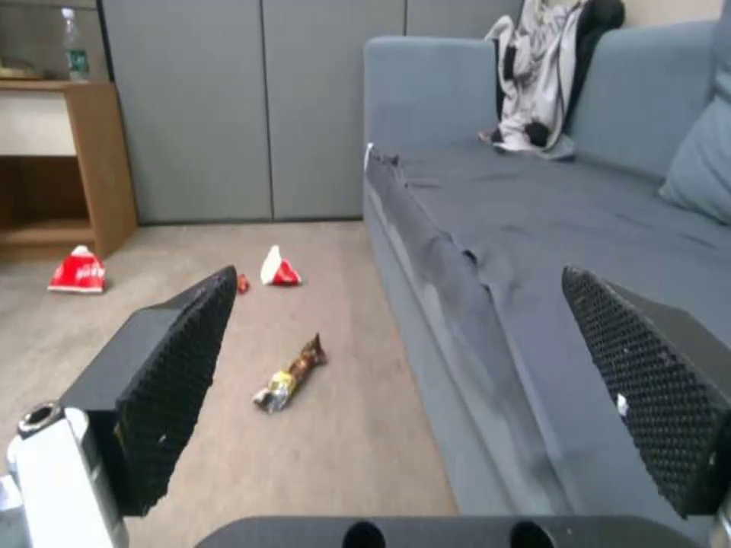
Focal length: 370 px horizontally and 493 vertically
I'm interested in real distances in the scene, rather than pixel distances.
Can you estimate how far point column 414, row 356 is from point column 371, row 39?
approx. 1.03 metres
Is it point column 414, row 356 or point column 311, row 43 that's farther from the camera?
point column 311, row 43
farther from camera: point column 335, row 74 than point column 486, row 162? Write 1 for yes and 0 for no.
1
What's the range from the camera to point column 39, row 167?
approx. 1.39 metres
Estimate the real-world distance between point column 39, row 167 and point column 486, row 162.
approx. 1.60 metres
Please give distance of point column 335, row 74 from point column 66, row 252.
approx. 1.09 metres
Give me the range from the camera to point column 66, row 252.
approx. 1.30 metres
